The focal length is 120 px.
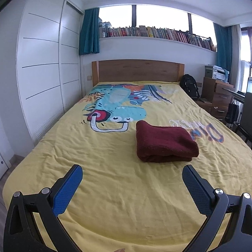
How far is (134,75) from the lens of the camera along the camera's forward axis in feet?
5.866

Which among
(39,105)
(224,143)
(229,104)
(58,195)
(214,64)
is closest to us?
(58,195)

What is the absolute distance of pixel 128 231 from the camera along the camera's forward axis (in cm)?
21.8

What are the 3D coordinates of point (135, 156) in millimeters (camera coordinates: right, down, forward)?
(37, 122, 472)

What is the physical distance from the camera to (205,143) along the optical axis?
1.701 feet

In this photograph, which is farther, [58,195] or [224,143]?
[224,143]

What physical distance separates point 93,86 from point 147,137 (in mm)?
1527

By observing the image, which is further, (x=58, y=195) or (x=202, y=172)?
(x=202, y=172)

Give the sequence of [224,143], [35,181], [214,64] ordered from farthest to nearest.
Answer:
[214,64] > [224,143] > [35,181]

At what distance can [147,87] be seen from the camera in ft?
5.011

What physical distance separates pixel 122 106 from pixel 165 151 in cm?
69.6

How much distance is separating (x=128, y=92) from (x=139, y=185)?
125.0 cm

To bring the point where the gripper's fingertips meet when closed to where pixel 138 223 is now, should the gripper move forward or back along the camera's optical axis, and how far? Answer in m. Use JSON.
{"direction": "forward", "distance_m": 0.108}

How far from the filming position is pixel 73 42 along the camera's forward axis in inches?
53.78

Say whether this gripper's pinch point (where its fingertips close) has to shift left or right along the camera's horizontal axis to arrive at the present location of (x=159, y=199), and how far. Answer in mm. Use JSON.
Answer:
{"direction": "right", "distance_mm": 92}

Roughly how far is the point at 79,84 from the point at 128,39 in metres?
1.123

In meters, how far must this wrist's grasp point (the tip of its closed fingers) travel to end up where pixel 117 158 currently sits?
0.346

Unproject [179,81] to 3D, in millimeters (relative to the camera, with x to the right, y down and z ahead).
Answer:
(890, -756, 1748)

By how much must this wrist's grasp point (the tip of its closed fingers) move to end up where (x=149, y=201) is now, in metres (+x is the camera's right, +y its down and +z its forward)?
(0.063, 0.180, 0.167)

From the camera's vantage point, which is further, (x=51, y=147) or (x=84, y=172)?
(x=51, y=147)

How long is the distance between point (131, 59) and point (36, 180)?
6.272 ft

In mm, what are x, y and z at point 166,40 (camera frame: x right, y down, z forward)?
(646, -1424, 1513)

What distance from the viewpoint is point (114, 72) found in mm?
1787

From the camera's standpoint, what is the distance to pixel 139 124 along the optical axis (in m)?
0.571

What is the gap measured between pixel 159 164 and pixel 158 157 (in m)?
0.029

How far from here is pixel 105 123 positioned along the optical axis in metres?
0.737

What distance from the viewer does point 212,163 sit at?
38.9 cm
